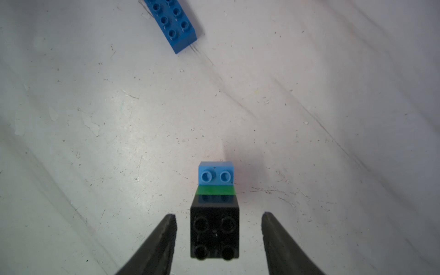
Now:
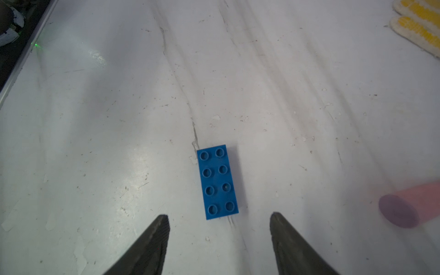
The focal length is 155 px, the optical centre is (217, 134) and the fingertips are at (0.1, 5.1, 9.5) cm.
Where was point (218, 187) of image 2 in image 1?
[170, 16]
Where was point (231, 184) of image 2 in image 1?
[179, 8]
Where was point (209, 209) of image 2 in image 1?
[169, 34]
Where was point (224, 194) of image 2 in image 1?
[177, 18]
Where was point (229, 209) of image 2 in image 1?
[184, 27]
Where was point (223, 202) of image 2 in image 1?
[179, 24]
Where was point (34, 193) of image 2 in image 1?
[24, 101]
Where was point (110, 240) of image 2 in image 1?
[107, 104]
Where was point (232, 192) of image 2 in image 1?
[183, 14]
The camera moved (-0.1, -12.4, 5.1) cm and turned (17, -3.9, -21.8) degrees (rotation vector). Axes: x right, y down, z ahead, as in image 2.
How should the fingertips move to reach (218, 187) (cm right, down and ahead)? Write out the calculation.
Match in image 1: (170, 16)
Lens distortion: small, but non-square pixels can throw off triangulation
Estimated depth ≈ 15.4 cm
Right of the camera ≈ 0.1 cm
Down from the camera ≈ 4.9 cm
Offset = (right, down, depth) - fingertips = (0.1, 4.9, 15.4) - (0.1, 5.1, 9.5) = (0.0, -0.2, 5.9) cm
Is that point where the fingertips would close? no
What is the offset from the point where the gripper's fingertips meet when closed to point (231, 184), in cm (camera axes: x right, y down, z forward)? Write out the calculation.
Match in image 1: (179, 8)
Lens distortion: small, but non-square pixels can throw off triangulation
Estimated depth ≈ 15.4 cm
Right of the camera ≈ 1.4 cm
Down from the camera ≈ 4.6 cm
Offset = (right, down, depth) - fingertips = (1.4, 4.6, 15.4) - (0.1, 5.1, 9.5) = (1.3, -0.5, 5.9) cm
Is that point where the fingertips would close? no
